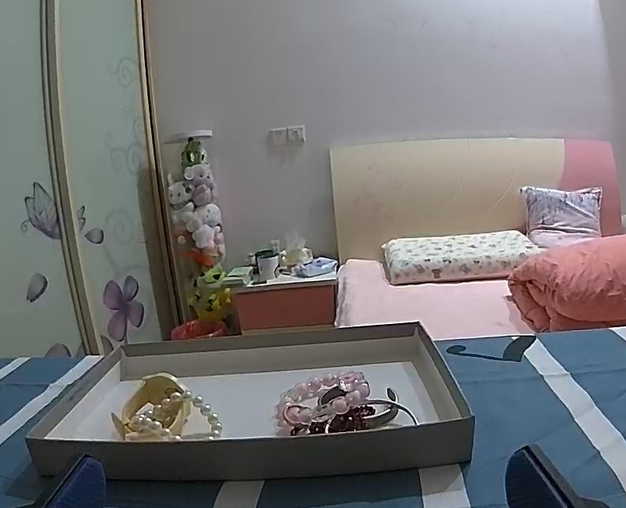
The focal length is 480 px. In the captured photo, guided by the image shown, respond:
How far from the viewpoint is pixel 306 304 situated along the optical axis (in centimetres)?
206.6

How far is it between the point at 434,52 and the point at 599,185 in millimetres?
1043

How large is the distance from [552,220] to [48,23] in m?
2.264

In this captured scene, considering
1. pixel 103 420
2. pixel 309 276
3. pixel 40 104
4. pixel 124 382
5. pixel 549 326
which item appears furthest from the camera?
pixel 309 276

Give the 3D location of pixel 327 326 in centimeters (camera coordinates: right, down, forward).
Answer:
(6.4, 31.2, 206.5)

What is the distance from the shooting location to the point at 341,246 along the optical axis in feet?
7.529

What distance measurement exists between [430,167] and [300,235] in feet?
2.331

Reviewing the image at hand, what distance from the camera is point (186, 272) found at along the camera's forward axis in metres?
2.346

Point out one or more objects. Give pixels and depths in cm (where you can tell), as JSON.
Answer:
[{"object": "pink bead bracelet", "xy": [318, 398]}, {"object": "shallow grey tray", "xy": [252, 461], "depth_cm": 28.7}, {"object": "cream bangle", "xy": [162, 414]}]

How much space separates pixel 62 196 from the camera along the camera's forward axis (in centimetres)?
154.5

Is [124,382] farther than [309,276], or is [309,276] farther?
[309,276]

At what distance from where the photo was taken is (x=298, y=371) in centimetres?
46.8

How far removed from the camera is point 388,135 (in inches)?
89.39

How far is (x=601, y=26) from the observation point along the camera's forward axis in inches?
80.99

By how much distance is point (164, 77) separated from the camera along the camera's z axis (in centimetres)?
231.5

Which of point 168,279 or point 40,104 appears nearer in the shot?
point 40,104

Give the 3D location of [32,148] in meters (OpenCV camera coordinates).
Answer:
(-0.934, -0.382, 1.407)

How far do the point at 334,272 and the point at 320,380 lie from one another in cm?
171.9
